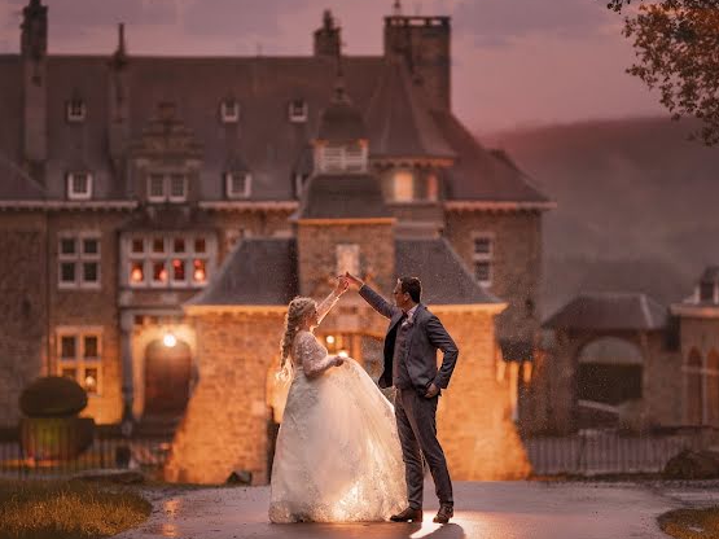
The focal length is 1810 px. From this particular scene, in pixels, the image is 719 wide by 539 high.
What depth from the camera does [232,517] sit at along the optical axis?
61.8 ft

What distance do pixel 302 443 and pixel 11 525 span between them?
2.88m

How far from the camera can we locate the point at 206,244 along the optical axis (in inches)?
2473

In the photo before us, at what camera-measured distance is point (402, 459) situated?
18.0 meters

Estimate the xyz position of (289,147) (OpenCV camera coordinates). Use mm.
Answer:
(-2501, -4378, 64832)

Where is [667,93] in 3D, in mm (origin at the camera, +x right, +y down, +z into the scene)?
(4161, -2368, 24418)

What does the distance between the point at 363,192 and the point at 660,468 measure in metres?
10.3

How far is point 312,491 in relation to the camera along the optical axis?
1767cm

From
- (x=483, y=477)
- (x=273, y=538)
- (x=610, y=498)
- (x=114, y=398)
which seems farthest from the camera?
(x=114, y=398)

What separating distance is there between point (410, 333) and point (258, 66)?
1996 inches

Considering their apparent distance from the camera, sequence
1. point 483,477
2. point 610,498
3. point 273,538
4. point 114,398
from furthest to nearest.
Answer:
1. point 114,398
2. point 483,477
3. point 610,498
4. point 273,538

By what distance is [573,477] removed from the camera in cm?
4142

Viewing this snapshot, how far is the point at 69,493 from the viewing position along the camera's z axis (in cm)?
2190

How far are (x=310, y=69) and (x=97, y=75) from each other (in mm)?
7799

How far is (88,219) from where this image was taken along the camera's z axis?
62.4 metres

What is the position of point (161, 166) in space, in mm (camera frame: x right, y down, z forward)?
(-6835, -3552, 62566)

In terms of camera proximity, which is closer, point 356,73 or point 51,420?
point 51,420

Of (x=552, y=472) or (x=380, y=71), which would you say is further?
(x=380, y=71)

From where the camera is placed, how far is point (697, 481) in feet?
101

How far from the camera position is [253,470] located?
44.9 m

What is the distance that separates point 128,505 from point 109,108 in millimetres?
45881

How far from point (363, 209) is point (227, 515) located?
27435 mm

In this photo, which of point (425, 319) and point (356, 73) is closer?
point (425, 319)
